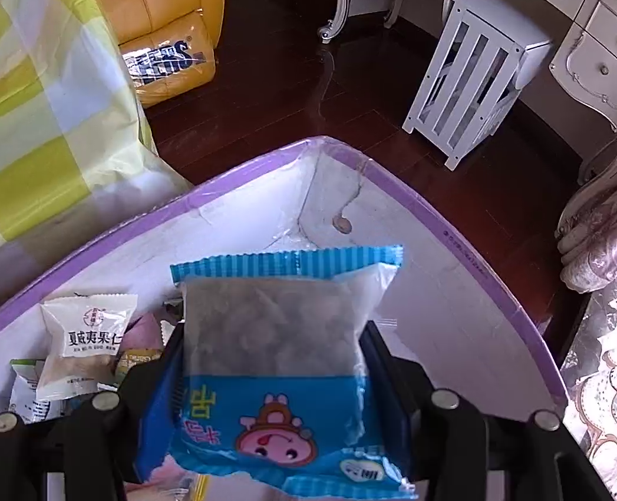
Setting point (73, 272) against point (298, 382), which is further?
point (73, 272)

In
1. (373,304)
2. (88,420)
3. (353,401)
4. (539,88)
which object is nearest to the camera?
(88,420)

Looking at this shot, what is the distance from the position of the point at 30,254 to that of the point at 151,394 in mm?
168

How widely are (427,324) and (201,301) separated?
0.202 metres

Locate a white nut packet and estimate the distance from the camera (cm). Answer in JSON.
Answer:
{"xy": [85, 343], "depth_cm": 18.1}

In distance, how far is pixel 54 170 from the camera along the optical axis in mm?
156

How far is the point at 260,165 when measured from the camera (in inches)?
8.28

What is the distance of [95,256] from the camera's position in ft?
0.556

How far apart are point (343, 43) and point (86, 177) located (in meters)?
1.500

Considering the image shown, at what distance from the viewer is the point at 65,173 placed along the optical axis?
0.157 m

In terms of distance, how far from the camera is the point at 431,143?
1131 mm

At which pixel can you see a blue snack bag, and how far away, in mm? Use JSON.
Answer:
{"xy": [278, 366], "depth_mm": 92}

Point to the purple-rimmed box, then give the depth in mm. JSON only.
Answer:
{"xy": [455, 241], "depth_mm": 209}

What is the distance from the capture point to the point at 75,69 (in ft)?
0.570

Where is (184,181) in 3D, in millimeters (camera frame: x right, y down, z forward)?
(-84, -47, 232)

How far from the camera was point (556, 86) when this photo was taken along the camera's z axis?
1115mm

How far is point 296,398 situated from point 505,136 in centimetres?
149.4

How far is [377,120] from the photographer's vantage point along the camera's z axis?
1139 mm

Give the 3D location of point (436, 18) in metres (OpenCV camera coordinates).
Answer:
(0.608, -1.043, 1.336)

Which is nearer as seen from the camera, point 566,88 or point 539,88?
point 566,88
